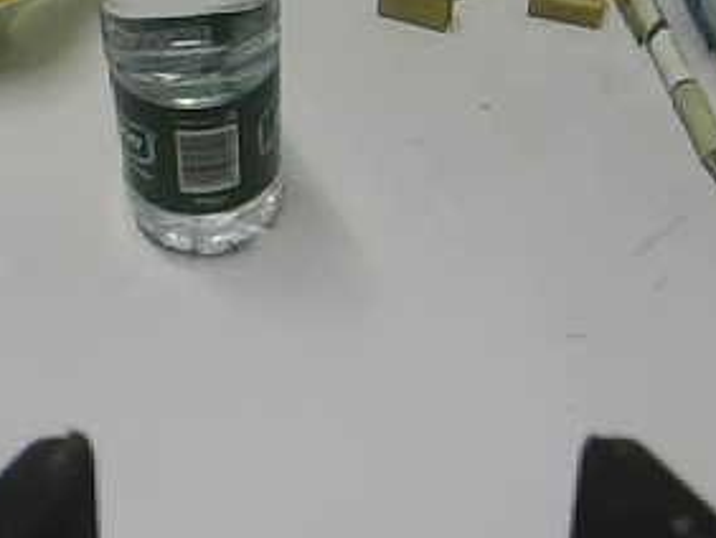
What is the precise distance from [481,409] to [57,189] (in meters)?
0.18

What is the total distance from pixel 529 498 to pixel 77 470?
0.30 metres

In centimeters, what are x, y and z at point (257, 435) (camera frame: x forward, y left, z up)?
(40.9, 3.3, -5.4)

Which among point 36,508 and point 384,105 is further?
point 384,105

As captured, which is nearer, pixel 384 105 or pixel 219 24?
pixel 219 24

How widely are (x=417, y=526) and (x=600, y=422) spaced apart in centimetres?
7.2

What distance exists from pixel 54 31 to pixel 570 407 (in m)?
0.28

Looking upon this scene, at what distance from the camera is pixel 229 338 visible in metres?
0.43

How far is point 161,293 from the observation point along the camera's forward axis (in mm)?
445

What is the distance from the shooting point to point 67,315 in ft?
1.44

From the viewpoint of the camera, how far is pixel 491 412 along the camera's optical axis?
41.7 centimetres

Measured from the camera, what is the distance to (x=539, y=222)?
47.1 cm

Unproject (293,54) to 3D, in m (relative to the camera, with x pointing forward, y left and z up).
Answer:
(0.528, 0.028, 0.092)

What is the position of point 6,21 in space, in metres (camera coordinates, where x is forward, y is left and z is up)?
(0.497, 0.143, 0.101)

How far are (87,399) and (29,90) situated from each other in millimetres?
159

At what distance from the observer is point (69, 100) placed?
1.664 feet

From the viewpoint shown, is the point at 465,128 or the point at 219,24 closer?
the point at 219,24

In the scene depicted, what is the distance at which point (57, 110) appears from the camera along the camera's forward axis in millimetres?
504

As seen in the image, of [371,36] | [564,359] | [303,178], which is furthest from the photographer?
[371,36]

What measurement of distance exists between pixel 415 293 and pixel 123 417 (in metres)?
0.11

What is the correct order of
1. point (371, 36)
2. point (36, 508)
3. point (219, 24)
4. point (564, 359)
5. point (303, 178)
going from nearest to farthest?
point (36, 508), point (219, 24), point (564, 359), point (303, 178), point (371, 36)

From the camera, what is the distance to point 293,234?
1.520 feet

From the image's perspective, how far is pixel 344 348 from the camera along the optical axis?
43.1 cm
